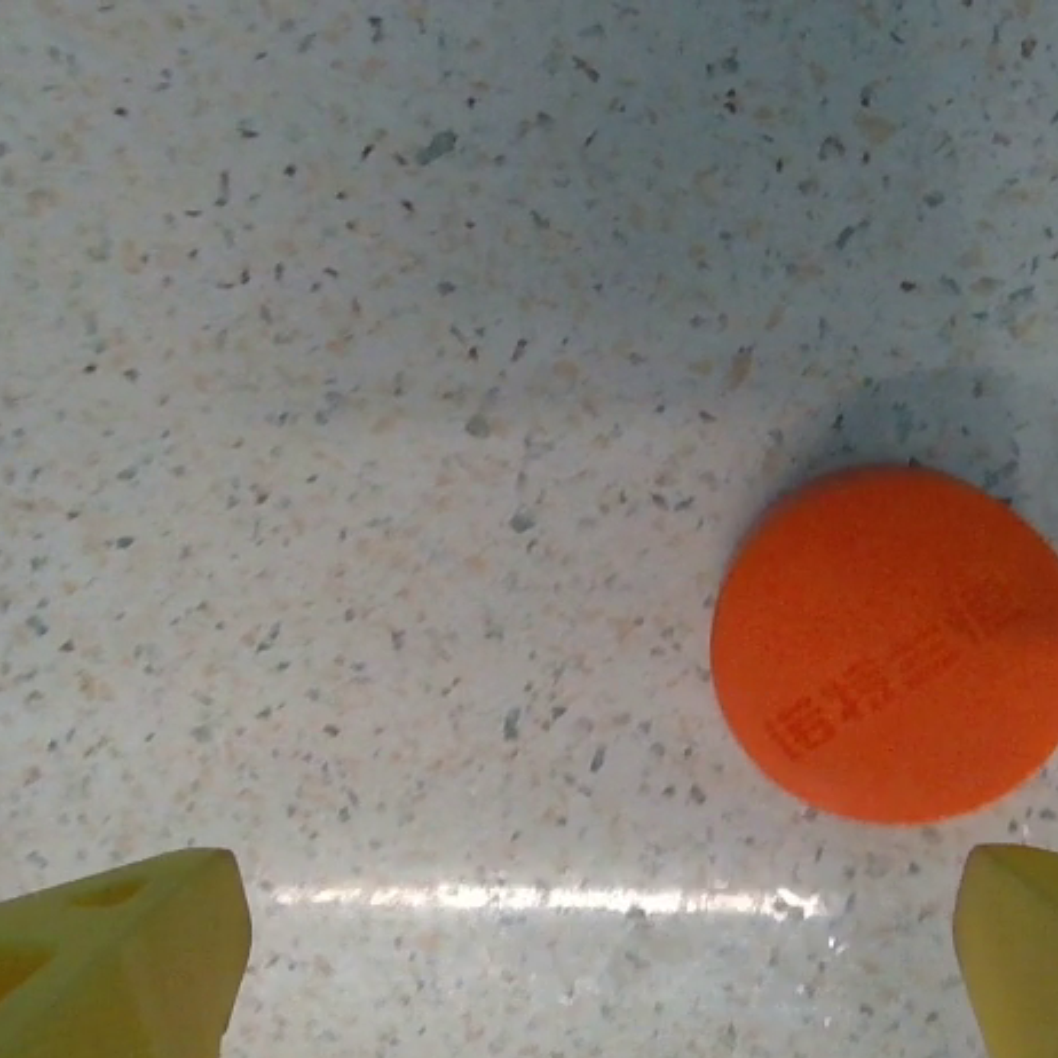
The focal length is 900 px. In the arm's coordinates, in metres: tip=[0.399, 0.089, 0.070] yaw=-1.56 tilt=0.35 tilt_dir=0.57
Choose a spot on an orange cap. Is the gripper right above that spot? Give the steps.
Orange cap: at (898, 644)
Going straight down, the gripper lands at: (665, 707)
Error right in the picture ≈ 0.035 m
Error up in the picture ≈ 0.017 m
Picture right, in the arm's axes = (cos(yaw), sin(yaw)) = (cos(-1.56), sin(-1.56)) = (0.011, -1.000)
Picture up, in the arm's axes = (-sin(yaw), cos(yaw)) = (1.000, 0.011)
Move = error right · picture right + error up · picture up = 0.035 · (0.011, -1.000) + 0.017 · (1.000, 0.011) = (0.017, -0.035) m
Goal = tip + move = (0.399, 0.089) + (0.017, -0.035) = (0.416, 0.054) m
Distance to move = √(0.017² + (-0.035)²) = 0.039 m
Lined up (within 0.02 m)? 0.039 ≥ 0.02, so no
